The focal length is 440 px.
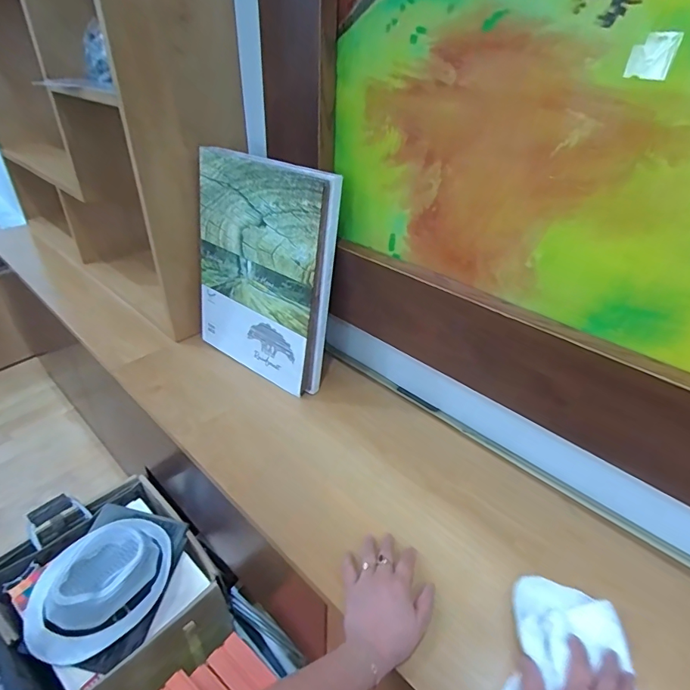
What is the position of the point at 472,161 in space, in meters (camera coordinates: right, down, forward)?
(0.168, -0.241, 0.578)

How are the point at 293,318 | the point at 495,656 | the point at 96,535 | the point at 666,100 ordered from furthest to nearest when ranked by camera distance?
the point at 96,535, the point at 293,318, the point at 495,656, the point at 666,100

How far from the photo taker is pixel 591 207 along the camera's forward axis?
497mm

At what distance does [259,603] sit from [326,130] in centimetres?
95.1

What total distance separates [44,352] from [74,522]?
1219 millimetres

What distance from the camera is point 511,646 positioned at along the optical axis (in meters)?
0.528

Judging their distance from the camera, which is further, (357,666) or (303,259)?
(303,259)

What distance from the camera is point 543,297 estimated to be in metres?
0.572

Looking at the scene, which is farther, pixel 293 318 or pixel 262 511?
pixel 293 318

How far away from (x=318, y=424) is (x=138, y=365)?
1.411ft

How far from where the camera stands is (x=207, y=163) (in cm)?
81.8

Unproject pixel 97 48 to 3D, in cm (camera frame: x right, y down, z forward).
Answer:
(-55.2, -66.4, 98.4)

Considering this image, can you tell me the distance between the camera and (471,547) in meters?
0.641

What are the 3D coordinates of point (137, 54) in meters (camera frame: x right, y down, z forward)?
(-0.360, -0.503, 0.763)

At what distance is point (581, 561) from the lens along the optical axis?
605 mm

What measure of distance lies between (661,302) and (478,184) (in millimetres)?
259

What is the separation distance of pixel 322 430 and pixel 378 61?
0.585 m

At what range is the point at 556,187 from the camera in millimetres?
514

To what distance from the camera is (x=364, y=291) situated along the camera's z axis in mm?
769

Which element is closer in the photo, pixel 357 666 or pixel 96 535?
pixel 357 666

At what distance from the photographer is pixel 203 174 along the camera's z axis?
0.838 m

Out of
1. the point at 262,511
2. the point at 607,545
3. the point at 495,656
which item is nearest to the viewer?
the point at 495,656

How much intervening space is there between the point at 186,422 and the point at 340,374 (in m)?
0.314
